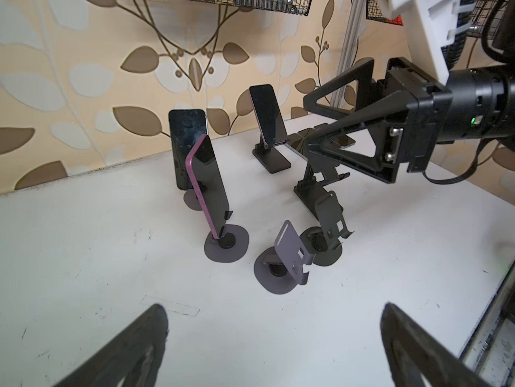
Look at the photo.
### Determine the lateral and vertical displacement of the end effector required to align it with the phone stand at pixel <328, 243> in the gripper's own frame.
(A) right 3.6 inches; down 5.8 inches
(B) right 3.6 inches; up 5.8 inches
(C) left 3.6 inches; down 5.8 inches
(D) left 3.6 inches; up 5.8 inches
(A) right 3.6 inches; down 5.8 inches

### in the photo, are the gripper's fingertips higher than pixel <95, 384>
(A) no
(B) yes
(B) yes

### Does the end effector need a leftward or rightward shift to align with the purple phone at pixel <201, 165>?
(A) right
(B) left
(B) left

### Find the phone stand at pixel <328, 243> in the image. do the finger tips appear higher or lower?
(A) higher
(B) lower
(B) lower

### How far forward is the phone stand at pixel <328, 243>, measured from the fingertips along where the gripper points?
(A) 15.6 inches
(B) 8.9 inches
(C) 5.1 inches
(B) 8.9 inches

